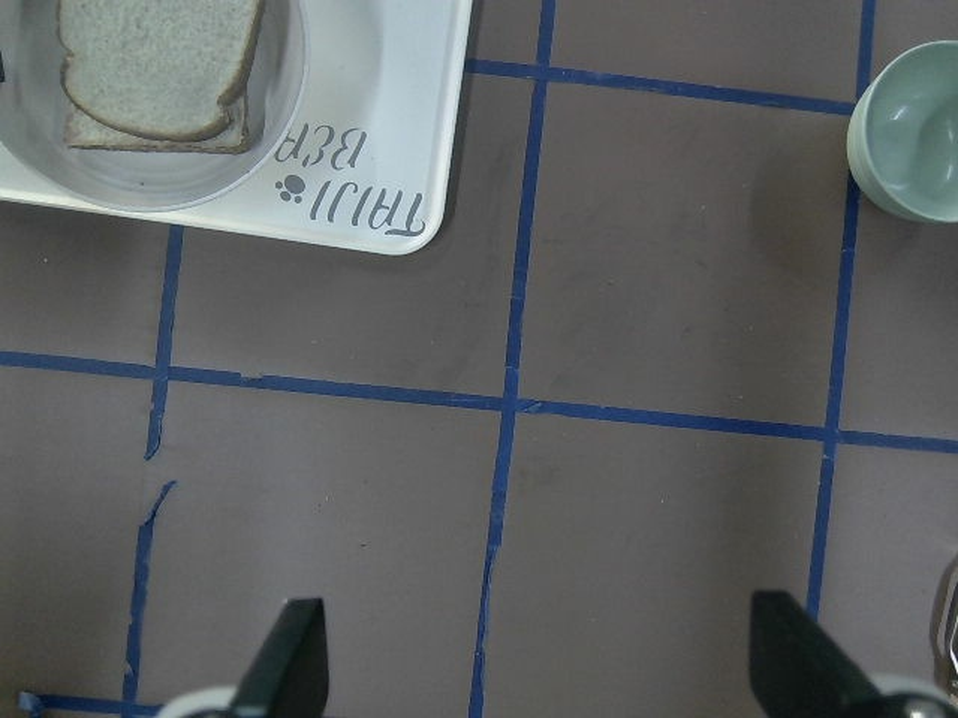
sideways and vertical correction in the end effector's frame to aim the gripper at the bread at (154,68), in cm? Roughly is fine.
21 left, 20 up
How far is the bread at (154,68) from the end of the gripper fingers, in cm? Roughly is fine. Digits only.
40
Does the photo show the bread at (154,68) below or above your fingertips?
above
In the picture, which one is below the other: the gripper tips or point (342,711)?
point (342,711)
